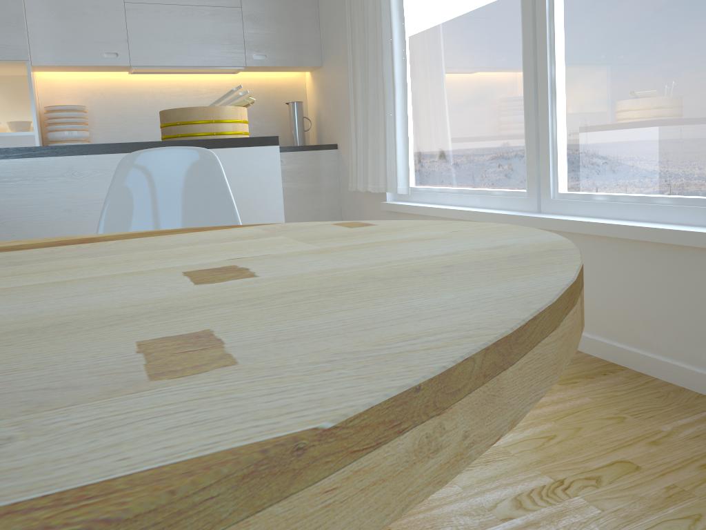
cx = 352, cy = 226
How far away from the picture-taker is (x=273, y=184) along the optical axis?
2552 mm

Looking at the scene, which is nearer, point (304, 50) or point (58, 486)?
point (58, 486)

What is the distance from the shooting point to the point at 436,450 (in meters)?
0.33

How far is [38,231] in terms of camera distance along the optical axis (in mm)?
2205

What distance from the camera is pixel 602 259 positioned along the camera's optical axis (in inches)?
92.5

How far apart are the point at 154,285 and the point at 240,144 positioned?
192 centimetres

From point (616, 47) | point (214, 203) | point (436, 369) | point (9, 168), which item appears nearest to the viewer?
point (436, 369)

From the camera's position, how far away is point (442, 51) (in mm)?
3363

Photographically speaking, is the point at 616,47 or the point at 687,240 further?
the point at 616,47

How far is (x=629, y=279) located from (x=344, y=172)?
2598mm

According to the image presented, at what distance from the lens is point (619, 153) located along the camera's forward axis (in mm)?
2341

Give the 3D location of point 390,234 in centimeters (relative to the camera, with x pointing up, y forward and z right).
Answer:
(-1, 90, 6)

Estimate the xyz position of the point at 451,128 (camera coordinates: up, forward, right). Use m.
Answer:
(0.54, 3.36, 0.54)

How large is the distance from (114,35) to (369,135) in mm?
1866

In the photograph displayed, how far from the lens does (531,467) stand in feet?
5.30

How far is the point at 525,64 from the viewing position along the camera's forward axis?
272cm

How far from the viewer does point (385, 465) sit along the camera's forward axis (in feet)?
0.98

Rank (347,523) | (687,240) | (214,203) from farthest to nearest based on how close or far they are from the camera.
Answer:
(687,240) > (214,203) > (347,523)

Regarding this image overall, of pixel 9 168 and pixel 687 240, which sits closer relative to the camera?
pixel 687 240

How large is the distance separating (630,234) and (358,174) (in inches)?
82.8

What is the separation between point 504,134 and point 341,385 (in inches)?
110

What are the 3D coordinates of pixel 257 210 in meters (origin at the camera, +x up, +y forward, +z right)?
(0.06, 2.53, -0.40)

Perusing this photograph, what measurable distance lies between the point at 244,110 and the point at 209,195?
1108 mm
